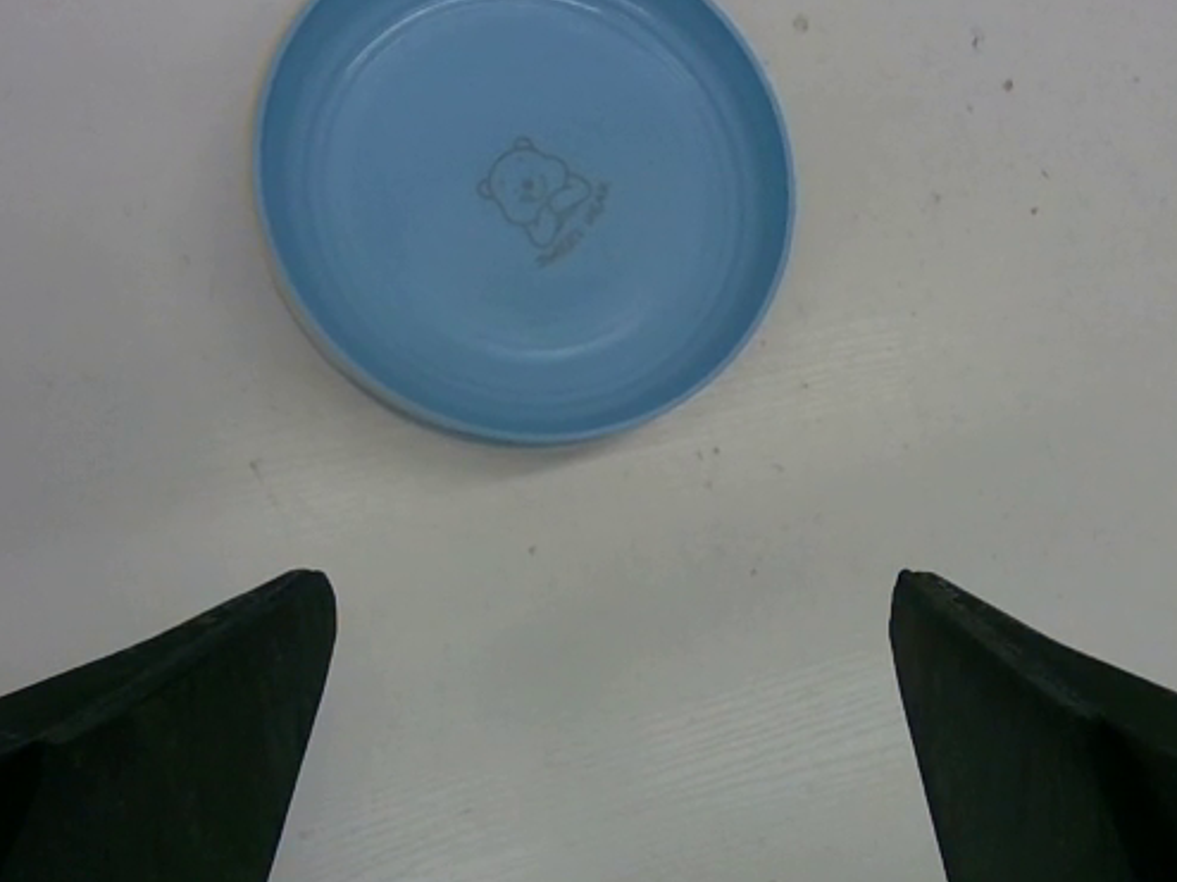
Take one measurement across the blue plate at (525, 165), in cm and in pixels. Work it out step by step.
Actual span ~ 20.1 cm
Opposite edges: (275, 252), (773, 103)
Apparent span = sqrt((773 - 275)**2 + (252 - 103)**2) = 520 px
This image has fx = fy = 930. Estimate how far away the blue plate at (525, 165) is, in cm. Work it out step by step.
Depth = focal length * actual span / apparent span = 930 * 20.1 / 520 = 35.9 cm
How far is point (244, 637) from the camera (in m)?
0.117
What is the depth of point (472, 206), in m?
0.379
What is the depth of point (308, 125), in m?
0.351
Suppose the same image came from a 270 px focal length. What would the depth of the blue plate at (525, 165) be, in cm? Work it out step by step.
Depth = focal length * actual span / apparent span = 270 * 20.1 / 520 = 10.4 cm
